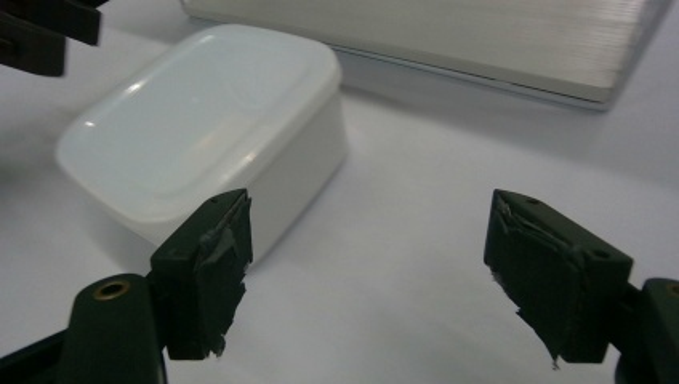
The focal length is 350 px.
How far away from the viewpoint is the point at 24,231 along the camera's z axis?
0.748 feet

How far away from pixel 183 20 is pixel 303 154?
305 mm

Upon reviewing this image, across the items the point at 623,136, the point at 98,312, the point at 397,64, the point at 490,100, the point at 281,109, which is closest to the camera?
the point at 98,312

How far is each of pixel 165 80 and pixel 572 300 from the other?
0.658 feet

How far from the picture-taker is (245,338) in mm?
162

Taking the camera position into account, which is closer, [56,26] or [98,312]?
[98,312]

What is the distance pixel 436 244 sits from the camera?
0.17m

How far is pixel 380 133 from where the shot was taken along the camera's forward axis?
8.74 inches

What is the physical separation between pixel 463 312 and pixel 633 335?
3.69 inches

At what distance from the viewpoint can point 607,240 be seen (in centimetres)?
15.7

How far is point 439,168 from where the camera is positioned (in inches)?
7.78

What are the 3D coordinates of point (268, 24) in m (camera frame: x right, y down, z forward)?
(-0.063, -0.150, 0.310)

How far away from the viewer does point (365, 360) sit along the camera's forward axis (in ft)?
0.48

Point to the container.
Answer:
(199, 112)

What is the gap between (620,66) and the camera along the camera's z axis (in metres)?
0.20

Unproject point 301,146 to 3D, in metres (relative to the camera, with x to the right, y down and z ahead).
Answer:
(-0.018, -0.022, 0.172)

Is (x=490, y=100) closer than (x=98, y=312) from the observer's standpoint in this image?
No

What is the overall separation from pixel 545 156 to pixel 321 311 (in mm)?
145
